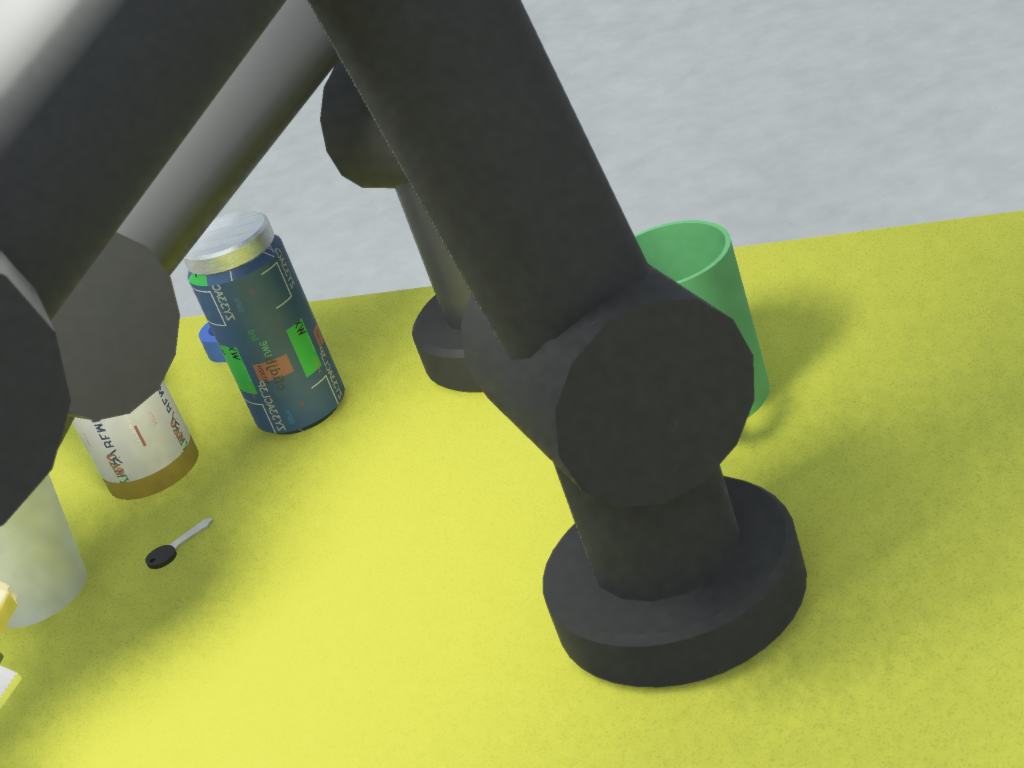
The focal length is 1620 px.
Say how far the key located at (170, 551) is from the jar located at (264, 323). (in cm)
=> About 16.0 cm
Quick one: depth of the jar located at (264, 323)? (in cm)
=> About 106.3 cm
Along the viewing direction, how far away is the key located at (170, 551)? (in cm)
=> About 102.9 cm
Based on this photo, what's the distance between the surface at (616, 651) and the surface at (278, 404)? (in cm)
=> About 39.1 cm
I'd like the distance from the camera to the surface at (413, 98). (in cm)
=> About 64.9 cm
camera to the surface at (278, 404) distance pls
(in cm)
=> About 109.4 cm
